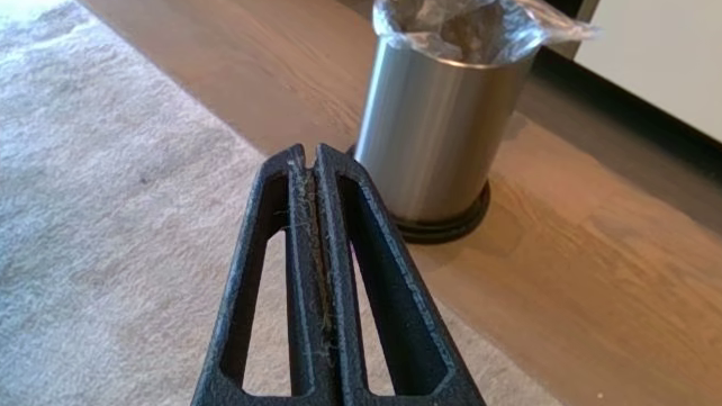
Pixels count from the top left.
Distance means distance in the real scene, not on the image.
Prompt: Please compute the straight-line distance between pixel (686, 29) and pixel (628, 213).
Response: That's roughly 27.8 cm.

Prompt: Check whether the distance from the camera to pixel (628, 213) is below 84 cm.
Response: no

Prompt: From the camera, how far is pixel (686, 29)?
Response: Close to 111.7 cm.

